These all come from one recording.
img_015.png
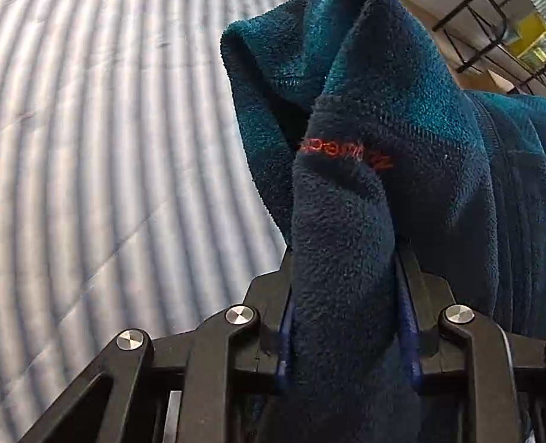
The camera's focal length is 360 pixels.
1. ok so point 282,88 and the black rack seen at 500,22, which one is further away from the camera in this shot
the black rack seen at 500,22
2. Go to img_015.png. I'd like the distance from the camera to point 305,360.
3 in
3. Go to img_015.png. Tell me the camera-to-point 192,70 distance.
13 in
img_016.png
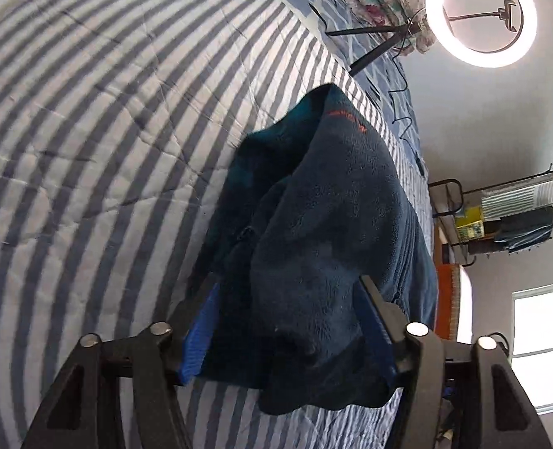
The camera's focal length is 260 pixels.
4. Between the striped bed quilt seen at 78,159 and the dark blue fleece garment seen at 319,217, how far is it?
6 in
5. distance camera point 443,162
78 in
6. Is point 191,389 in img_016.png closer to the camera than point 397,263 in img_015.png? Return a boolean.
false
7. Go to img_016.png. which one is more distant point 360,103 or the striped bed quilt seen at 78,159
point 360,103
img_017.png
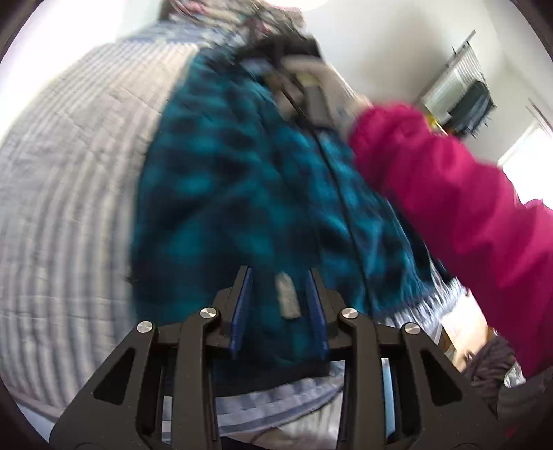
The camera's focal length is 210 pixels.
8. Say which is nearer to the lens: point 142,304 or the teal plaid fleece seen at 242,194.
point 142,304
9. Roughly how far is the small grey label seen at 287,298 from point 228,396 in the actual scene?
4 in
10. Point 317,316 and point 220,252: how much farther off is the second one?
3 in
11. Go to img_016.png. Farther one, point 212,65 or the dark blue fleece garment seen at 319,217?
point 212,65
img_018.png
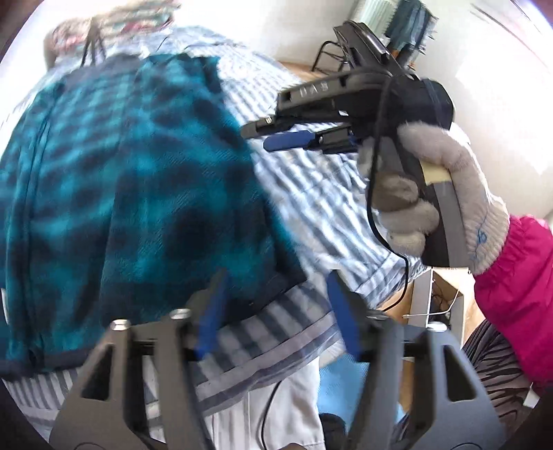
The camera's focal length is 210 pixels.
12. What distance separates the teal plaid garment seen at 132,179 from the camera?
6 in
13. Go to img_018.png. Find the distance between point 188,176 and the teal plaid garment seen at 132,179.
2 in
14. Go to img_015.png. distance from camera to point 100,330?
9 in
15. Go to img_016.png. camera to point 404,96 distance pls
38 in
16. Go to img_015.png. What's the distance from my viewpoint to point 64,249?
9 in
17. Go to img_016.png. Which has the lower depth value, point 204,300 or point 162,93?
point 204,300
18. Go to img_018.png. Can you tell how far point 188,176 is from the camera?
7 in
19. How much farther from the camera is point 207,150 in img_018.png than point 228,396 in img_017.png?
3 in
